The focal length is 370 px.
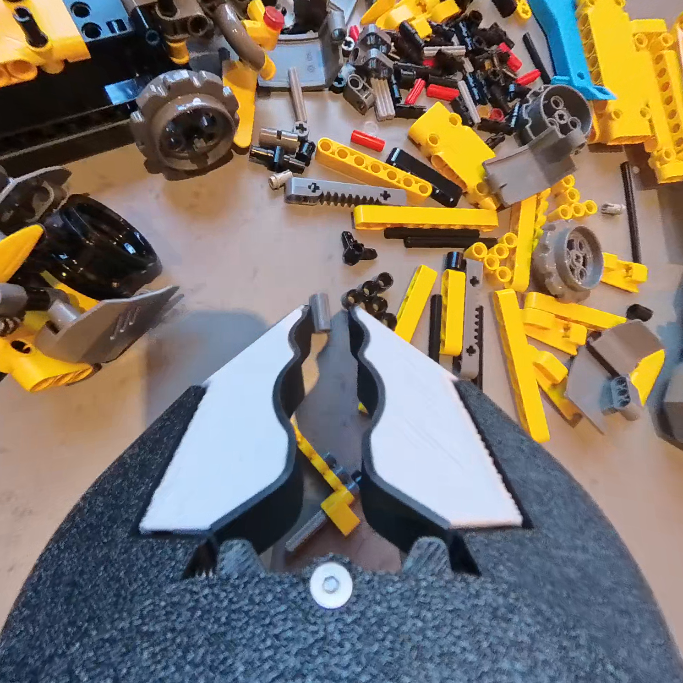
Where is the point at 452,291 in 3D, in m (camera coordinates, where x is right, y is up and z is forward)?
(0.050, 0.022, 0.167)

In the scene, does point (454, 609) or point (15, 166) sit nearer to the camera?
point (454, 609)

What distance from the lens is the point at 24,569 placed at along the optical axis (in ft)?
0.397

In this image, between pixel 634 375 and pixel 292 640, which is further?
pixel 634 375

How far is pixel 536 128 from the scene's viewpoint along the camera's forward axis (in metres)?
0.189

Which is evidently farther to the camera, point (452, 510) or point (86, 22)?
point (86, 22)

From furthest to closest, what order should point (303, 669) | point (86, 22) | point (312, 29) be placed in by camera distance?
point (312, 29) → point (86, 22) → point (303, 669)

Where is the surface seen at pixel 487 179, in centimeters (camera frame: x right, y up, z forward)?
(6.6, 7.2, 17.0)

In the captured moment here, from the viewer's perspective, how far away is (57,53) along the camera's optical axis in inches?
4.51

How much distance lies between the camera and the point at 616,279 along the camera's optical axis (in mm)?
195

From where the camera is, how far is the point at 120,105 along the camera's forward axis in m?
0.132

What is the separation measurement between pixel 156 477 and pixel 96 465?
0.274 ft

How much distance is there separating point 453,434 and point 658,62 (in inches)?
10.31

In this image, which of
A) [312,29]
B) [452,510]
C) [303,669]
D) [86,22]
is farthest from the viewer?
[312,29]

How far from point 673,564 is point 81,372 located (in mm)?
271

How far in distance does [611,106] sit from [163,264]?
0.766ft

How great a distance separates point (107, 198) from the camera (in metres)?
0.147

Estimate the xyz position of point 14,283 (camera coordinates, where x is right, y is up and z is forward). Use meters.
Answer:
(-0.094, 0.016, 0.105)

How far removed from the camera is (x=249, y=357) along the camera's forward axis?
0.105 metres

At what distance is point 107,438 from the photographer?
5.25 inches

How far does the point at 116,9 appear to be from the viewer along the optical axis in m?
0.128

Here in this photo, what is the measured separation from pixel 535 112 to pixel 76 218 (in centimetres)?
20.7

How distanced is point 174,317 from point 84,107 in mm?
78
